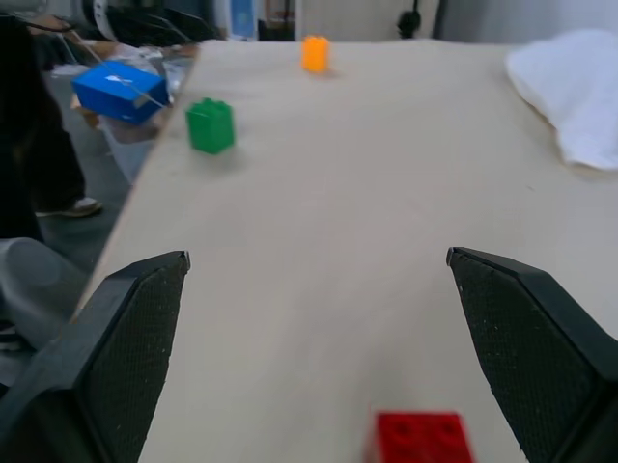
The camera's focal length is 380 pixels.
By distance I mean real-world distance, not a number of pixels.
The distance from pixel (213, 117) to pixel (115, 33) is 18.9 cm.
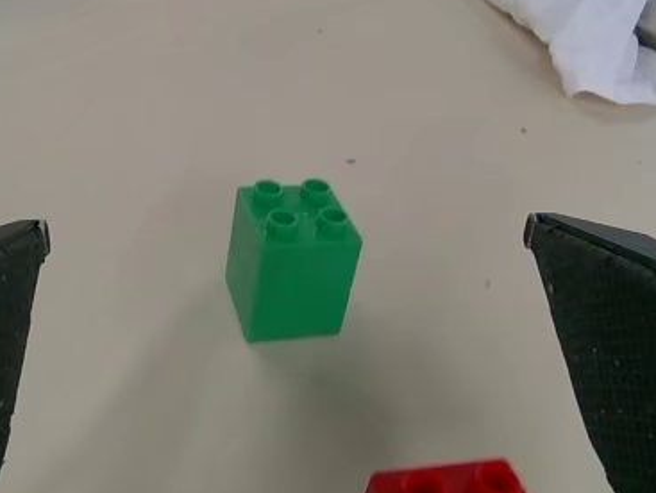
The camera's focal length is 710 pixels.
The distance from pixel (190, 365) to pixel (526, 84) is 32.4 cm.
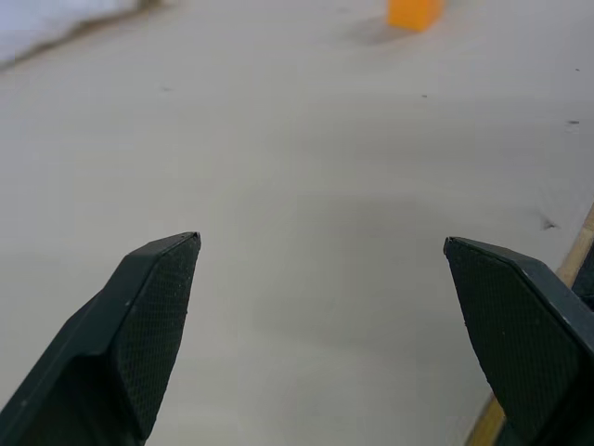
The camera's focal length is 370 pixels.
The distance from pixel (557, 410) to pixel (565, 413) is 0.1 cm.
